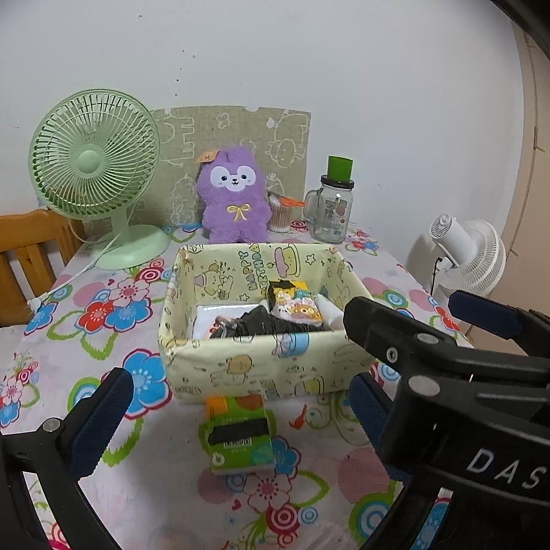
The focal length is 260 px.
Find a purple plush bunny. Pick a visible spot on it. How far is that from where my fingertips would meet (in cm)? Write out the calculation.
Where the fingertips would meet: pixel (238, 363), depth ≈ 13.1 cm
Purple plush bunny: pixel (230, 184), depth ≈ 47.0 cm
Forward = object depth - fingertip depth = 47.0 - 13.1 = 33.9 cm
Right of the fingertips ≈ -1.6 cm
Down from the fingertips ≈ -25.0 cm
Straight-line distance = √(forward² + right² + down²) = √(33.9² + (-1.6)² + (-25.0)²) = 42.2 cm
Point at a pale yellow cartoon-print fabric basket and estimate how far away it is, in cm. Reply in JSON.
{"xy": [282, 365], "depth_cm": 20.4}
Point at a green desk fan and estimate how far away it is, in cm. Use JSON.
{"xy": [94, 149], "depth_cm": 28.0}
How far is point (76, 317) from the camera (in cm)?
34.0
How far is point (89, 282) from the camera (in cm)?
41.1
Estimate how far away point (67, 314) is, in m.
0.345
